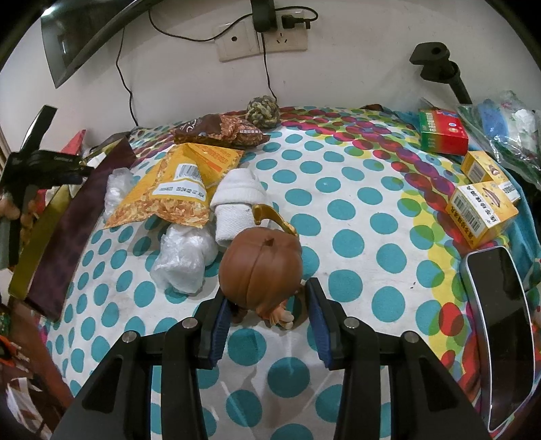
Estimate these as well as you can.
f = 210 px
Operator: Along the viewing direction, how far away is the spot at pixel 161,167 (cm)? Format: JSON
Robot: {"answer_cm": 17.3}
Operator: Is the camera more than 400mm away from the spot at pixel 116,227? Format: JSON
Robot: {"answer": false}
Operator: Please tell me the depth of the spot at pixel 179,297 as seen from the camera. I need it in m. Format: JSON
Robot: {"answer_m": 0.137}
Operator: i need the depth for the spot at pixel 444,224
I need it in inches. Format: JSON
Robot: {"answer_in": 5.5}
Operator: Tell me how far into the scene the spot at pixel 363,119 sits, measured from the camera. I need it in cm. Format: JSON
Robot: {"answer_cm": 29.3}
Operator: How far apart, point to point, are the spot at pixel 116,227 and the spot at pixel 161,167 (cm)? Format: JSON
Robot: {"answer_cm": 11.2}
